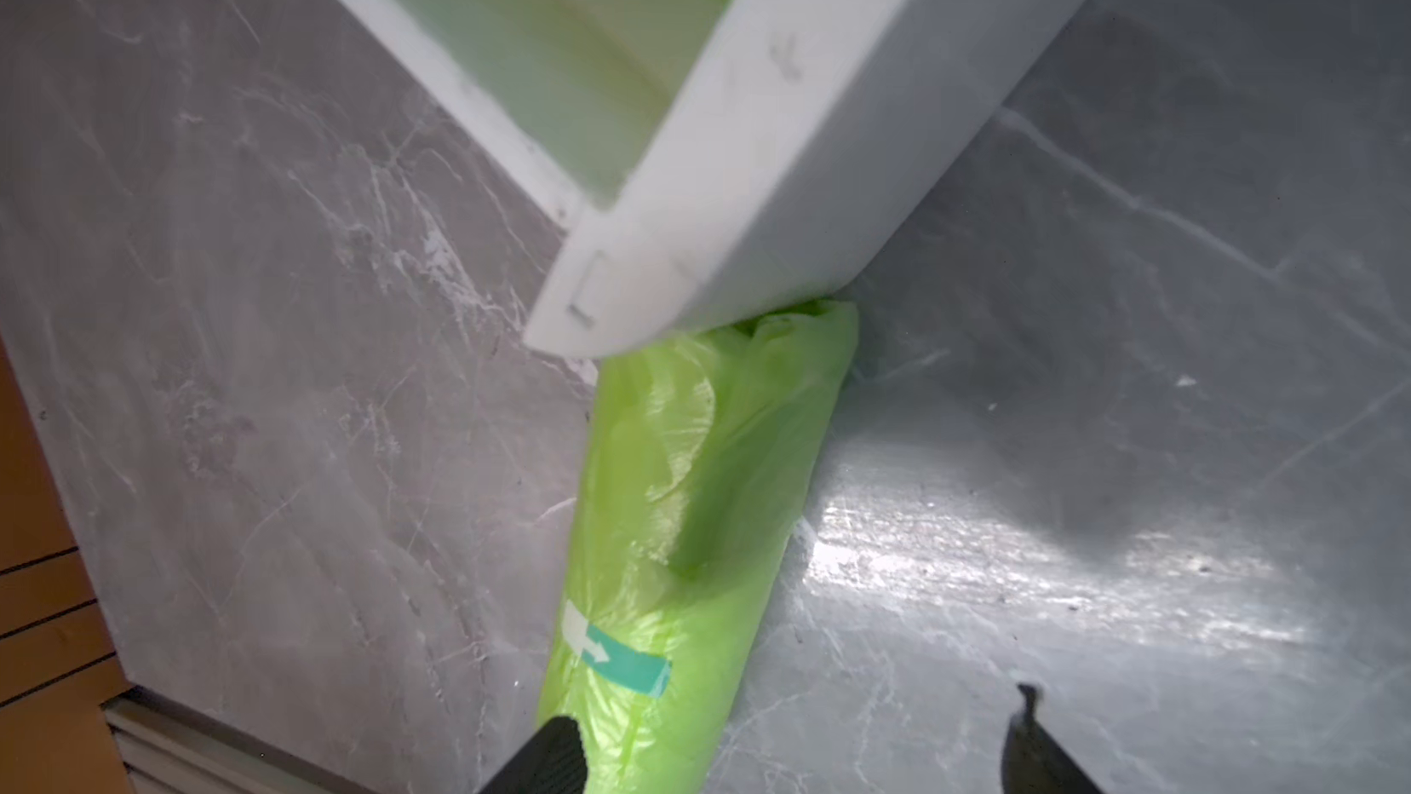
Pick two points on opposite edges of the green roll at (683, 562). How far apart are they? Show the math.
Actual span ~ 4.5 cm
Edges: (573, 527), (770, 590)
Apparent span = sqrt((770 - 573)**2 + (590 - 527)**2) = 207 px
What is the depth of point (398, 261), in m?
0.184
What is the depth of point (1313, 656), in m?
0.117
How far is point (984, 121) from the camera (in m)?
0.113
